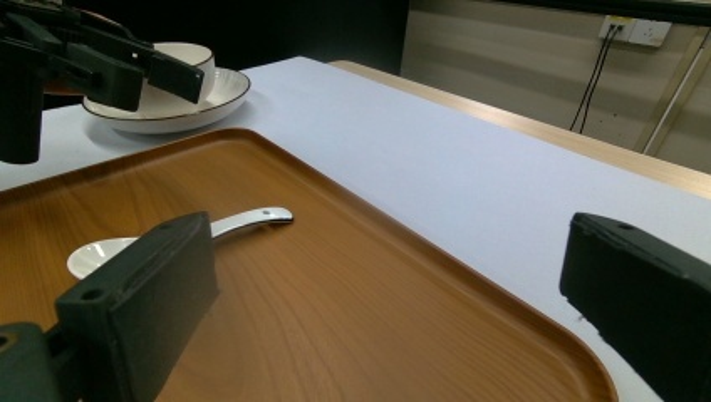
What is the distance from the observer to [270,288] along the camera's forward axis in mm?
219

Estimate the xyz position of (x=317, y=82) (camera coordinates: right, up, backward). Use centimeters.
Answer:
(-5.5, 17.4, -53.9)

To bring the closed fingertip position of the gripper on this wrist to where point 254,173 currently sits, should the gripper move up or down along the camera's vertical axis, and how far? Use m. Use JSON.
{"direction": "up", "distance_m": 0.031}

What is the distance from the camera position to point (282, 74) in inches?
22.53

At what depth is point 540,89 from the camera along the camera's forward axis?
135.6 cm

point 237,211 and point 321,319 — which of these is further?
point 237,211

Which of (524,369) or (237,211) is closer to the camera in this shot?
(524,369)

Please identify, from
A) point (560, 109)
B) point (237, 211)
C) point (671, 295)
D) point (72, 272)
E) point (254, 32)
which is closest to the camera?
point (671, 295)

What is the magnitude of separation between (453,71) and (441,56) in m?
0.08

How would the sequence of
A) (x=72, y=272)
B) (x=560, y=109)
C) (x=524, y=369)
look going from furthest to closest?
1. (x=560, y=109)
2. (x=72, y=272)
3. (x=524, y=369)

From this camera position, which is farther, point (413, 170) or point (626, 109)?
point (626, 109)

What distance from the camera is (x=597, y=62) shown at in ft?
3.92

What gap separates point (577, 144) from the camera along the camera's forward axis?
0.43m

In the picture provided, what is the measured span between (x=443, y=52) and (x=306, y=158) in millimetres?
1399

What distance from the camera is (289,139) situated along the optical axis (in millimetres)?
388

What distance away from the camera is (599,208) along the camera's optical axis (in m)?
0.30

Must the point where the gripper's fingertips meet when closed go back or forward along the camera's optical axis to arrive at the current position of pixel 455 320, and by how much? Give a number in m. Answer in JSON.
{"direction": "forward", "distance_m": 0.091}

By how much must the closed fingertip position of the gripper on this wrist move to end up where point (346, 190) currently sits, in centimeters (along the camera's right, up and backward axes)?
(-1.6, 1.5, -17.9)

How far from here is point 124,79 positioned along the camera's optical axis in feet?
0.62

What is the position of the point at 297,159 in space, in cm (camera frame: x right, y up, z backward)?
(-5.1, 3.6, -32.7)

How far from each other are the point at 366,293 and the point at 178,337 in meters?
0.15

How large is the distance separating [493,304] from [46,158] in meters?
0.42

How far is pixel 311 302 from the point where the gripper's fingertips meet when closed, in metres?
0.12

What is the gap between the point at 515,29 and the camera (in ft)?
4.33

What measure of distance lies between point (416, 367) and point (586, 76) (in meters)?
1.40

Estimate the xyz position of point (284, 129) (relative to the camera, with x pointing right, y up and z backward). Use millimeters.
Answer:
(-79, 79, -408)

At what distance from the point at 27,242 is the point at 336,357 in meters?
0.23
